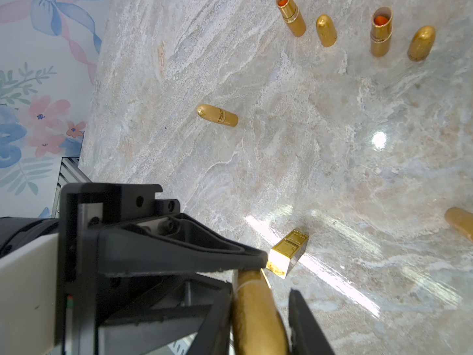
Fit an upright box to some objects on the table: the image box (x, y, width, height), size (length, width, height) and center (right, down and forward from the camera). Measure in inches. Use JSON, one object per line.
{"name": "gold lipstick cap", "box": [370, 6, 23, 51], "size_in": [0.7, 0.7, 2.3], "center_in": [5.6, -5.1, 7.9]}
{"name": "gold lipstick cap", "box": [408, 25, 28, 37], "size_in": [0.7, 0.6, 1.5], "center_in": [6.9, -4.6, 7.5]}
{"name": "gold lipstick cap", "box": [316, 14, 21, 33], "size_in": [0.6, 0.6, 1.5], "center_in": [4.0, -6.0, 9.3]}
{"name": "gold lipstick cap", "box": [197, 104, 41, 23], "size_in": [0.7, 0.6, 2.7], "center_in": [-0.8, -3.0, 11.9]}

